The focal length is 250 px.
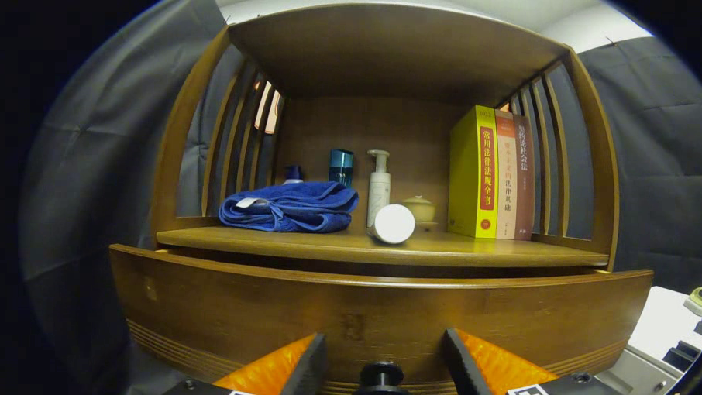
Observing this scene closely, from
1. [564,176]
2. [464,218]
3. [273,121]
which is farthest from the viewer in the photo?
[273,121]

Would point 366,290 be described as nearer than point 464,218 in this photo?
Yes

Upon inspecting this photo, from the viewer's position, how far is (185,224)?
0.30m

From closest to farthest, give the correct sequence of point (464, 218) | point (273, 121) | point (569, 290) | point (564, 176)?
point (569, 290)
point (564, 176)
point (464, 218)
point (273, 121)

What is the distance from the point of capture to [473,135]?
44.4 centimetres

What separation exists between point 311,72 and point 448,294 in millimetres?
620

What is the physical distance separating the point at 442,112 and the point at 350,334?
65.1 cm

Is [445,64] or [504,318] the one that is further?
[445,64]

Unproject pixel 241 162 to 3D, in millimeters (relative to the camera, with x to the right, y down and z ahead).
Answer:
(-216, -86, 467)

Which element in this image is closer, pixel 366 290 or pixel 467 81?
pixel 366 290

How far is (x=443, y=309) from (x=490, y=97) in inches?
26.54

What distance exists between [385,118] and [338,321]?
59.8 cm

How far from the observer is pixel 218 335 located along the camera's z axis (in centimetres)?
15.2

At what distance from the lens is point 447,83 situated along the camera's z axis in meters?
0.55

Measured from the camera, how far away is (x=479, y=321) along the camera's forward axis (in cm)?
13.3

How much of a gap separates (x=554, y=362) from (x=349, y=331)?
19.0 centimetres

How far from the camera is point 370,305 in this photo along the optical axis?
142 millimetres

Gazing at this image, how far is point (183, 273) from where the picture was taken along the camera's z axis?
162 mm

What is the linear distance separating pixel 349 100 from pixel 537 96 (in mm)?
468

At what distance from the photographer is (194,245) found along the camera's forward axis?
0.22 metres

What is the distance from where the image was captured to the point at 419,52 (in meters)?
0.43

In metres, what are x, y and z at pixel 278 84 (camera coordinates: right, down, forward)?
(-0.203, -0.359, 0.608)

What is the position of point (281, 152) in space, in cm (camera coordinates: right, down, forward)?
(-18.4, -14.1, 64.9)
